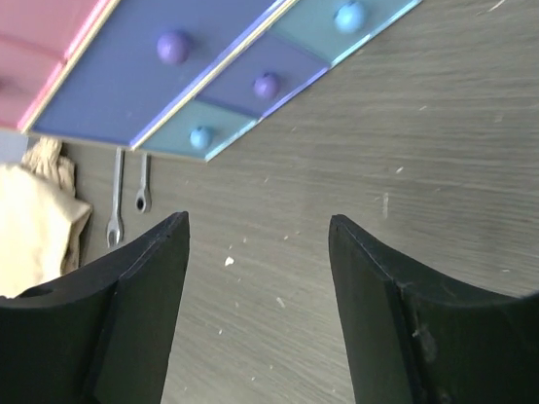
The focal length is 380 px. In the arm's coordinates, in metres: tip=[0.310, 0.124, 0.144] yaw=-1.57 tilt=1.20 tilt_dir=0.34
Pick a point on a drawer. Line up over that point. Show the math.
Drawer: at (215, 0)
Spot straight below the gripper: (390, 232)
Gap right in the image ≈ -0.031 m
Gap up in the image ≈ 0.113 m
Image right, in the arm's axes = (cos(yaw), sin(yaw)) = (cos(-1.57), sin(-1.57)) = (0.001, -1.000)
Image up, in the arm's axes = (-sin(yaw), cos(yaw)) = (1.000, 0.001)
Move = gap right * image right + gap up * image up = -0.031 * (0.001, -1.000) + 0.113 * (1.000, 0.001) = (0.113, 0.031) m
Target = tip + move = (0.310, 0.124) + (0.113, 0.031) = (0.423, 0.155) m
Distance to move = sqrt(0.113^2 + 0.031^2) = 0.117 m
Already lined up (within 0.02 m)? 0.117 >= 0.02, so no
